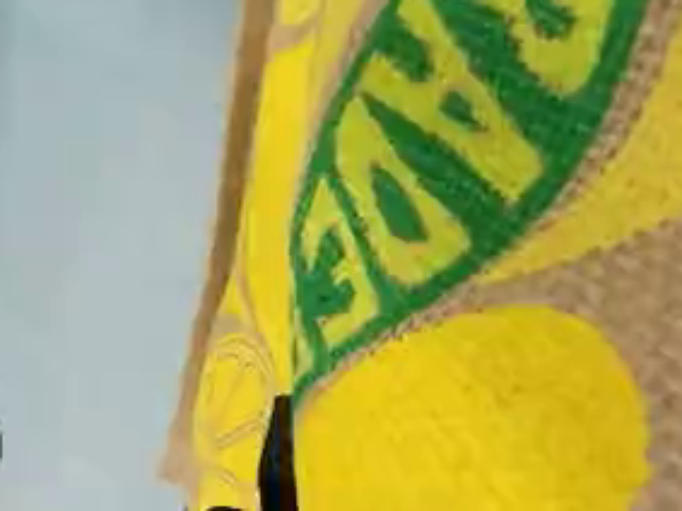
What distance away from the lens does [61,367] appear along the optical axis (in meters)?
1.572

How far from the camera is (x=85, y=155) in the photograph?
1.404m

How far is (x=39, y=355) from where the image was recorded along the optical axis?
158.1cm

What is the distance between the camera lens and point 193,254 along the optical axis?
1391 millimetres

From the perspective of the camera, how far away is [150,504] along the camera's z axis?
1615 millimetres

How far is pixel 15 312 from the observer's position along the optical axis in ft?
5.137

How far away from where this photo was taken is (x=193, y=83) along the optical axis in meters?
1.296

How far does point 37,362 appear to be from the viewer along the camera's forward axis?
158.9cm

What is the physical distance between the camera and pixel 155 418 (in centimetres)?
153.6
